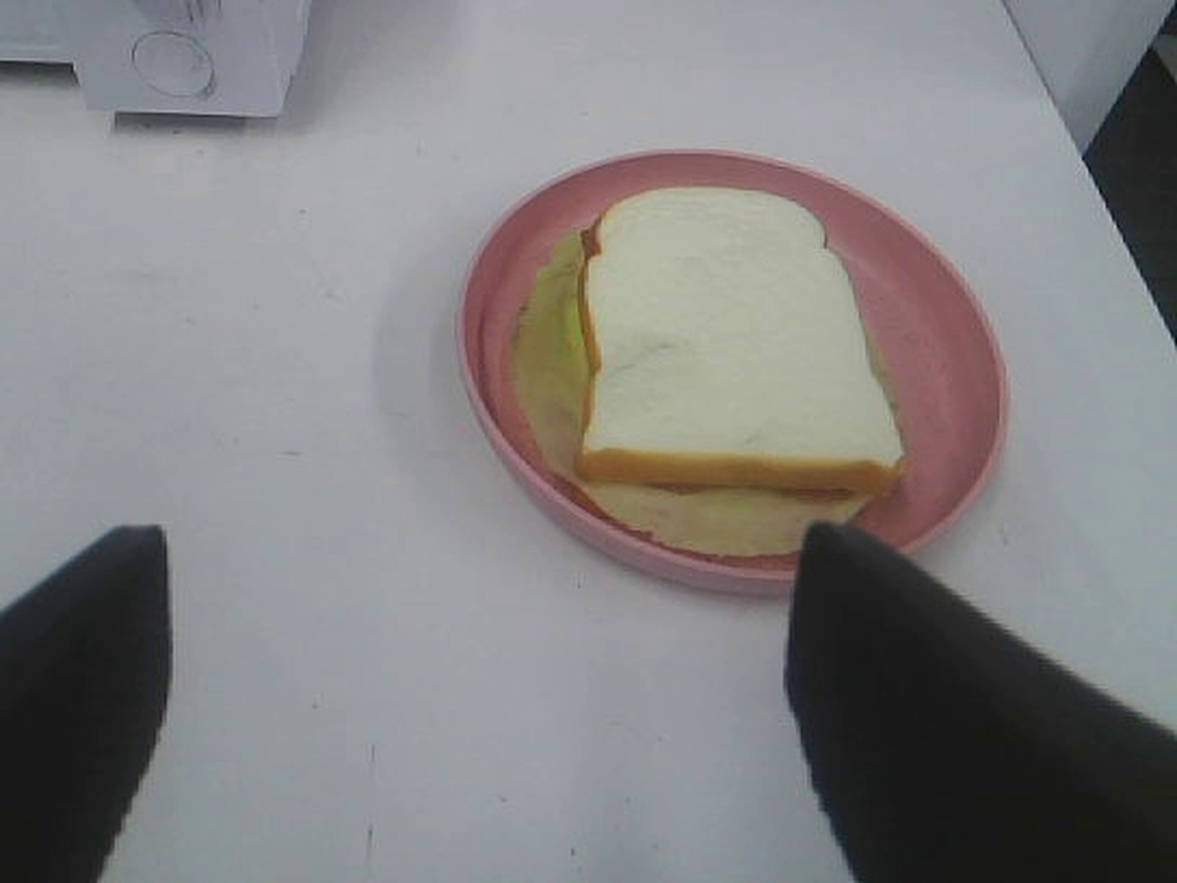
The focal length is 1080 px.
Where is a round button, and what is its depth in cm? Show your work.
Position in the image: (174, 66)
Edge pixels: (135, 64), (213, 64)
Span in the image = 213 - 135 = 78 px
True span ≈ 3.5 cm
Distance from the camera = focal length · true span / span in the image = 1080 · 3.5 / 78 = 48.5 cm
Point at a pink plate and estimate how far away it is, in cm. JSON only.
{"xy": [929, 325], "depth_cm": 45.2}
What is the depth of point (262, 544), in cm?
39.5
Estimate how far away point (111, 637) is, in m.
0.100
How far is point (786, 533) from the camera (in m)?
0.382
